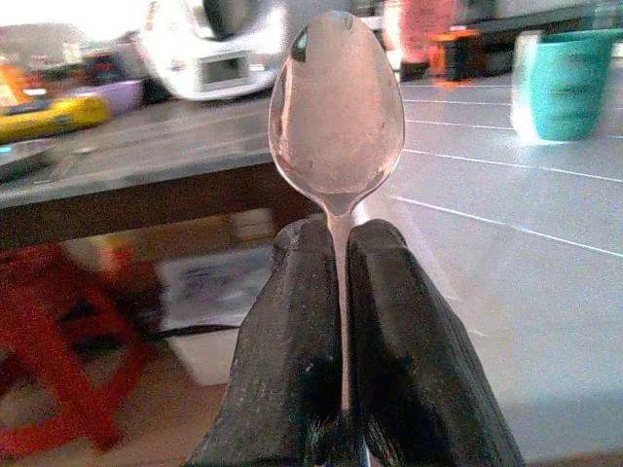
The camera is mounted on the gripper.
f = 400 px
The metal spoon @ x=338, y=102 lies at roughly 12.1 cm from the camera.
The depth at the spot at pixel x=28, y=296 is 83.4 cm.
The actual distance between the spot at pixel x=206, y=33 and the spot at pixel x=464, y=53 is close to 54.4 cm.
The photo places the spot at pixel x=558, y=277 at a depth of 20.7 cm.
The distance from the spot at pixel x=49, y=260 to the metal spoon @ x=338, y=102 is 98.6 cm.
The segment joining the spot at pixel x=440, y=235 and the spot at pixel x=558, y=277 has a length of 7.5 cm.
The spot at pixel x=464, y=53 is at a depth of 66.5 cm.
